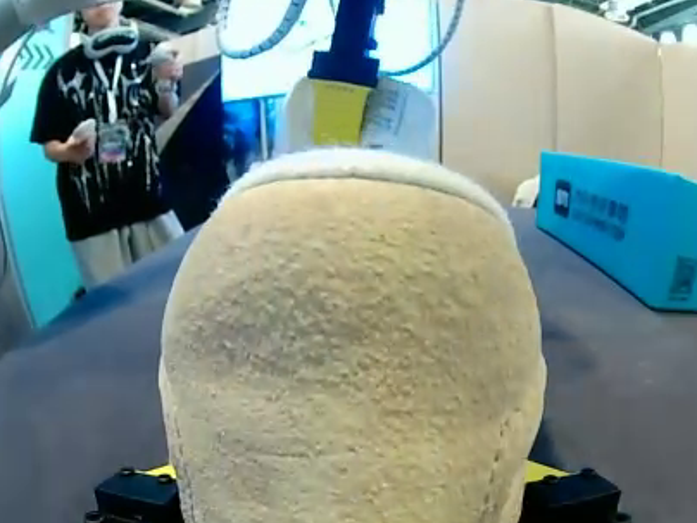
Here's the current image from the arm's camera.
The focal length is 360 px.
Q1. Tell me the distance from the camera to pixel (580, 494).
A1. The camera depth at pixel (580, 494) is 57 millimeters.

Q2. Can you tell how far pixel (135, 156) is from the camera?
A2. The range from the camera to pixel (135, 156) is 912 millimeters.

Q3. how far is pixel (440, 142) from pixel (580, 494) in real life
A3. The real-world distance between pixel (580, 494) and pixel (440, 142) is approximately 1970 millimeters.

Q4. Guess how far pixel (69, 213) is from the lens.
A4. The camera is separated from pixel (69, 213) by 842 millimeters.

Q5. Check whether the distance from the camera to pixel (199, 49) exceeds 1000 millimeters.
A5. yes

